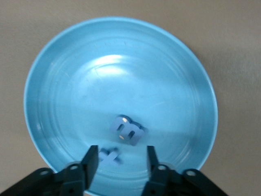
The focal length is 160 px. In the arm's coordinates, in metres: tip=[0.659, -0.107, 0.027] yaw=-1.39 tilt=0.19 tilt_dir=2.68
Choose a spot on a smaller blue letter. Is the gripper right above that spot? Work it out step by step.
Smaller blue letter: at (109, 155)
Where the gripper would land: (125, 145)
Error right in the image ≈ -0.021 m
Error up in the image ≈ -0.013 m
Image right, in the arm's axes = (cos(yaw), sin(yaw)) = (cos(-1.39), sin(-1.39)) = (0.180, -0.984)
Image up, in the arm's axes = (-sin(yaw), cos(yaw)) = (0.984, 0.180)
Move = error right × image right + error up × image up = -0.021 × (0.180, -0.984) + (-0.013) × (0.984, 0.180) = (-0.017, 0.018) m
Target = tip + move = (0.659, -0.107) + (-0.017, 0.018) = (0.642, -0.089) m
Distance to move = √((-0.017)² + 0.018²) = 0.025 m
Lined up (within 0.02 m)? 0.025 ≥ 0.02, so no
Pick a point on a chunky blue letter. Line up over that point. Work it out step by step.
Chunky blue letter: at (127, 130)
Where the gripper would land: (125, 145)
Error right in the image ≈ 0.003 m
Error up in the image ≈ 0.024 m
Image right, in the arm's axes = (cos(yaw), sin(yaw)) = (cos(-1.39), sin(-1.39)) = (0.180, -0.984)
Image up, in the arm's axes = (-sin(yaw), cos(yaw)) = (0.984, 0.180)
Move = error right × image right + error up × image up = 0.003 × (0.180, -0.984) + 0.024 × (0.984, 0.180) = (0.024, 0.001) m
Target = tip + move = (0.659, -0.107) + (0.024, 0.001) = (0.683, -0.106) m
Distance to move = √(0.024² + 0.001²) = 0.024 m
Lined up before moving (within 0.02 m)? 0.024 ≥ 0.02, so no
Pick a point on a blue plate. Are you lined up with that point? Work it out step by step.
Blue plate: at (73, 73)
Where the gripper would land: (125, 145)
Error right in the image ≈ -0.055 m
Error up in the image ≈ 0.087 m
Image right, in the arm's axes = (cos(yaw), sin(yaw)) = (cos(-1.39), sin(-1.39)) = (0.180, -0.984)
Image up, in the arm's axes = (-sin(yaw), cos(yaw)) = (0.984, 0.180)
Move = error right × image right + error up × image up = -0.055 × (0.180, -0.984) + 0.087 × (0.984, 0.180) = (0.076, 0.070) m
Target = tip + move = (0.659, -0.107) + (0.076, 0.070) = (0.735, -0.037) m
Distance to move = √(0.076² + 0.070²) = 0.103 m
Lined up (within 0.02 m)? 0.103 ≥ 0.02, so no
